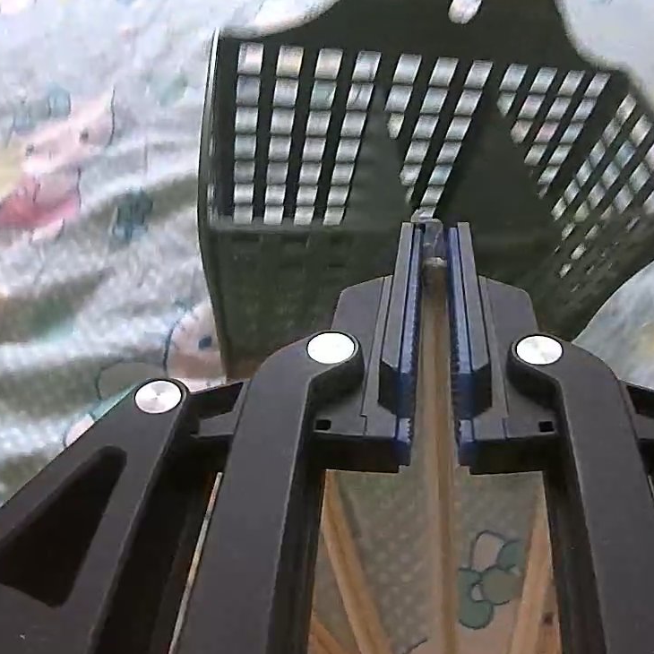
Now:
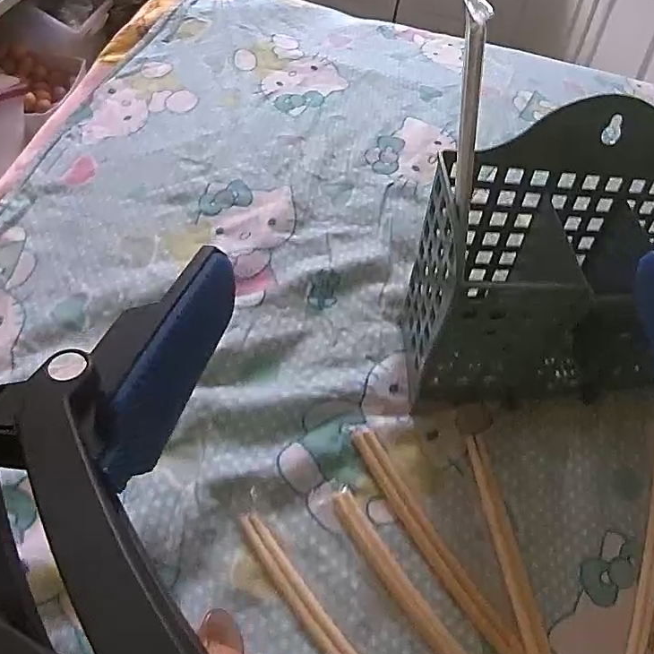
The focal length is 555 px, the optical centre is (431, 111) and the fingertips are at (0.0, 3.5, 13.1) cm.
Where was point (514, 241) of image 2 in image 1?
[346, 152]
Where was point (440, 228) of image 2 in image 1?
[212, 140]
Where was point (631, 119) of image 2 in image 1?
out of view
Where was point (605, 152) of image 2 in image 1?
[463, 32]
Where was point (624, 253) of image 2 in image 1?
[498, 170]
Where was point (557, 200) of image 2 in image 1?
[398, 95]
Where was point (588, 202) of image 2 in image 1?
[443, 99]
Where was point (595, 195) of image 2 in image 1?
[452, 89]
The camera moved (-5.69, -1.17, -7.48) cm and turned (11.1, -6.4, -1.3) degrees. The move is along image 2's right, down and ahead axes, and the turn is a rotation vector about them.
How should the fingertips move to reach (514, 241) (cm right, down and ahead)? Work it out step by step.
Match in image 1: (346, 152)
Lens distortion: small
Corrected for the turn = (346, 152) rotated by (-11.1, 6.4, 1.3) degrees = (405, 261)
Disparity in x = 405 - 514 = -109 px
Pixels from centre = 405 - 431 = -26 px
Depth = (focal length * move right - pixels from centre * move ahead) / disparity = (555 * (-5.69) - (-26) * (-7.48)) / (-109) = (-3157.95 - 194.48) / (-109) = -3352.43 / (-109) = 30.8 cm
Right of the camera: about 4.7 cm
Down from the camera: about 7.4 cm
Offset = (right, down, depth) - fingertips = (4.7, 7.4, 30.8) - (0.0, 3.5, 13.1) = (4.7, 3.9, 17.7) cm
Would closing now pinch that exact spot? no
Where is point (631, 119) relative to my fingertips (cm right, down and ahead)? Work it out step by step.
Match in image 1: out of view, so can't triangulate
Estimated depth: about 27.0 cm
Right of the camera: about 10.2 cm
Down from the camera: about 0.4 cm
Offset = (right, down, depth) - fingertips = (10.2, 0.4, 27.0) - (0.0, 3.5, 13.1) = (10.2, -3.1, 13.9) cm
Would closing now pinch that exact spot? no
